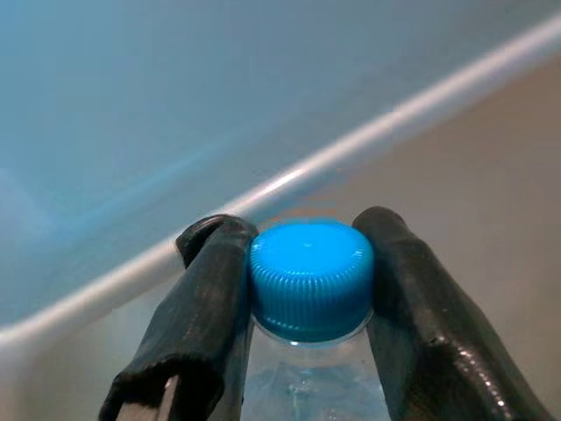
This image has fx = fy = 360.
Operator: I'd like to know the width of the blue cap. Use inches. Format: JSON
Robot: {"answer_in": 1.0}
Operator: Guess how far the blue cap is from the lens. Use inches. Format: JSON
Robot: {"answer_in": 2.9}
